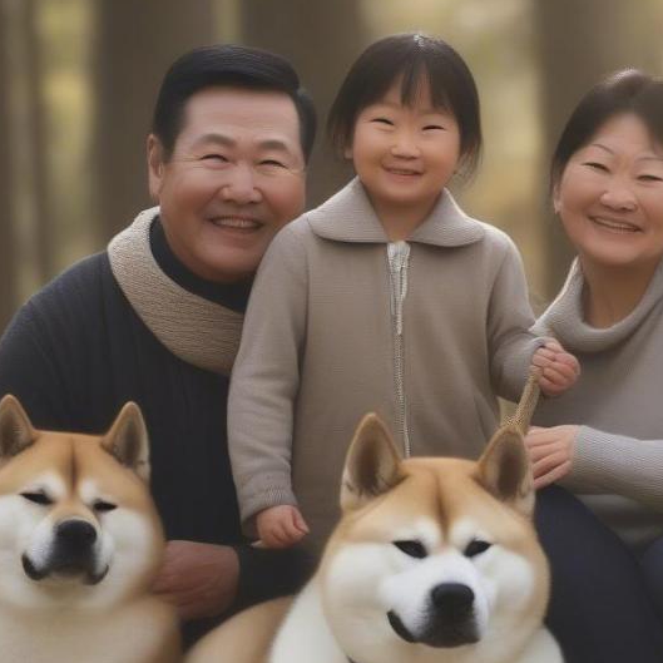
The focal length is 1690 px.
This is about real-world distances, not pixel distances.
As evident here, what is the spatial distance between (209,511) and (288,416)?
450 millimetres

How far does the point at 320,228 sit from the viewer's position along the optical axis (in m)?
3.87

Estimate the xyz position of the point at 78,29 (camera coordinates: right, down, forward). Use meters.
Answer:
(-2.43, -2.90, 16.52)

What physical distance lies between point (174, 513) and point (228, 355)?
1.32 ft

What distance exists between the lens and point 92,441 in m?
3.56

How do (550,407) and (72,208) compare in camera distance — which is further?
(72,208)

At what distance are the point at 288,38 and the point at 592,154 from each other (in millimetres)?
4193

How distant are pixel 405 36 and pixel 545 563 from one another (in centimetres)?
133

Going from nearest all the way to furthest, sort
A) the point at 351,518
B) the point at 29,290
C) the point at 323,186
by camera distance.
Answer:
1. the point at 351,518
2. the point at 323,186
3. the point at 29,290

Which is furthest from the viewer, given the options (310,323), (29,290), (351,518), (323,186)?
(29,290)

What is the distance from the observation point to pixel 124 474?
3545 mm

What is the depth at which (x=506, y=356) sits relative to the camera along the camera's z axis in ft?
12.7

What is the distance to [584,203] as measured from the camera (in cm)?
378

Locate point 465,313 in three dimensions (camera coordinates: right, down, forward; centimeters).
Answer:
(30, -4, 385)

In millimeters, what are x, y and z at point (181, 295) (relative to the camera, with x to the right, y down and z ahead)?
(-365, -88, 4138)

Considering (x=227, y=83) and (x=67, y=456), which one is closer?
(x=67, y=456)

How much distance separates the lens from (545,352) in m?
3.64

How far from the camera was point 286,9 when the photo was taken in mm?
7886

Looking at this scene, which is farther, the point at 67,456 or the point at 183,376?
the point at 183,376

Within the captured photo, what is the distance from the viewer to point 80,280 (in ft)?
14.1

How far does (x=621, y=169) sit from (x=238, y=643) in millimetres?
1339

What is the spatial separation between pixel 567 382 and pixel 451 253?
0.45 m

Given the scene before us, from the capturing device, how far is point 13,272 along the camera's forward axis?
1083 centimetres
